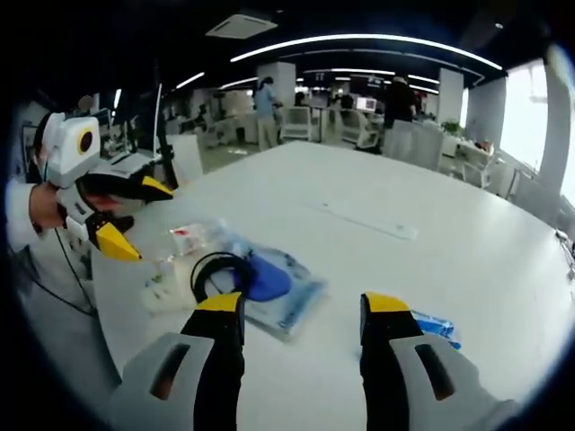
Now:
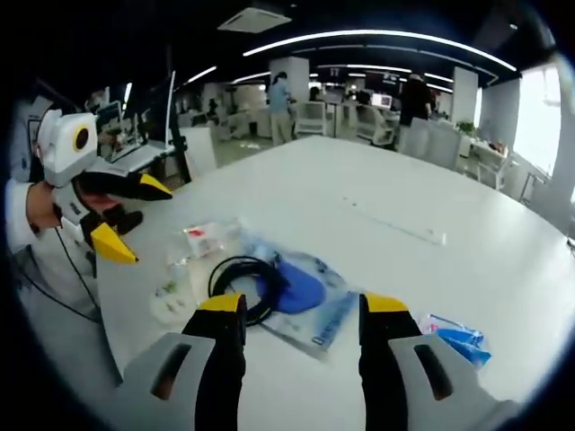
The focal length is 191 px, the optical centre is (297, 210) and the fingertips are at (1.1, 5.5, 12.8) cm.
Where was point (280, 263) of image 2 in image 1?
[252, 257]
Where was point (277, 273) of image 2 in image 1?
[249, 266]
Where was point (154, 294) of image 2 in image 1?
[144, 286]
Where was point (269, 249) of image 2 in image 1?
[243, 245]
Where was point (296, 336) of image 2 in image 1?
[264, 320]
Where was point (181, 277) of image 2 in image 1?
[167, 271]
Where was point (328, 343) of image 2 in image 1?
[290, 326]
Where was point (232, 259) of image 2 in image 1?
[211, 255]
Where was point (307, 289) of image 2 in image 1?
[275, 280]
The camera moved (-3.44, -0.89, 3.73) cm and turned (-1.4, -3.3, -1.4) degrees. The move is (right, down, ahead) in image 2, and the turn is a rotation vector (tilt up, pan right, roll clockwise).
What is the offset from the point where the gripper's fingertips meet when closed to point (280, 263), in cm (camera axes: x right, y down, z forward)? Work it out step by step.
Same point in image 1: (252, 257)
Lens distortion: too large to triangulate
Estimated depth ≈ 28.4 cm
Right of the camera ≈ -2.6 cm
Down from the camera ≈ 8.2 cm
Offset = (right, down, depth) - fingertips = (-2.6, 8.2, 28.4) - (1.1, 5.5, 12.8) = (-3.7, 2.7, 15.6) cm
Is that point where the fingertips would close? no
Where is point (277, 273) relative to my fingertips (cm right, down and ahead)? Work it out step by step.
Same point in image 1: (249, 266)
Lens distortion: too large to triangulate
Estimated depth ≈ 26.3 cm
Right of the camera ≈ -2.9 cm
Down from the camera ≈ 9.1 cm
Offset = (right, down, depth) - fingertips = (-2.9, 9.1, 26.3) - (1.1, 5.5, 12.8) = (-4.0, 3.6, 13.5) cm
Is that point where the fingertips would close? no
